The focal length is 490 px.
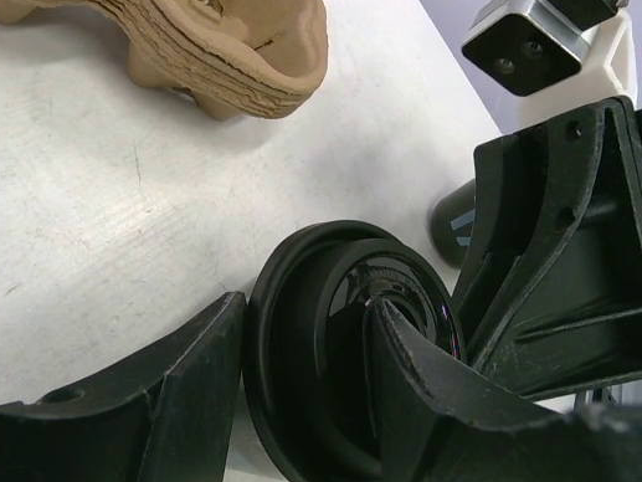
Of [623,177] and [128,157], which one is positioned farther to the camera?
[128,157]

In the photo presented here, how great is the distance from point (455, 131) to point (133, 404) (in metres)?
0.44

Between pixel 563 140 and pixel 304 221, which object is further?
pixel 304 221

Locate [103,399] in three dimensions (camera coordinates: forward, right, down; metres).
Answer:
(0.071, -0.032, 0.023)

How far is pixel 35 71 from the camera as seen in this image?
0.21 m

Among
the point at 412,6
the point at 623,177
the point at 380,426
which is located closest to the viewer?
the point at 380,426

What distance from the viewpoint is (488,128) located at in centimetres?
51.8

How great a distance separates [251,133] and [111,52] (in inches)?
3.27

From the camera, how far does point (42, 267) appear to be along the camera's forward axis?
187 millimetres

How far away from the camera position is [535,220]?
205 mm

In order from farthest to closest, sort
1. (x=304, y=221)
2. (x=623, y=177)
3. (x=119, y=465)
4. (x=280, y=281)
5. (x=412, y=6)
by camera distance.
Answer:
(x=412, y=6), (x=304, y=221), (x=623, y=177), (x=280, y=281), (x=119, y=465)

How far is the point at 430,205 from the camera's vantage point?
39.1 cm

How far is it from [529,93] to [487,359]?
0.13 metres

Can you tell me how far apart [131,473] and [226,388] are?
0.06m

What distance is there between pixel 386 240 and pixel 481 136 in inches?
15.31

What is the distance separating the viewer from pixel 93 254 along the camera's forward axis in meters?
0.20

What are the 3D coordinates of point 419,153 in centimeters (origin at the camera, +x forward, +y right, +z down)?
(40.5, 8.1, -7.2)

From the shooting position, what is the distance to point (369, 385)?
5.45 inches

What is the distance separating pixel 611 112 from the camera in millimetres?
168

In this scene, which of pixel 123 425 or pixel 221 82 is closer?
pixel 123 425

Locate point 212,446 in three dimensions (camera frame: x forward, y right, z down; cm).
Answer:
(10.9, -2.4, 4.6)

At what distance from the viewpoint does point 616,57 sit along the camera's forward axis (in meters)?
0.20

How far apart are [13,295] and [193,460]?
0.12 meters
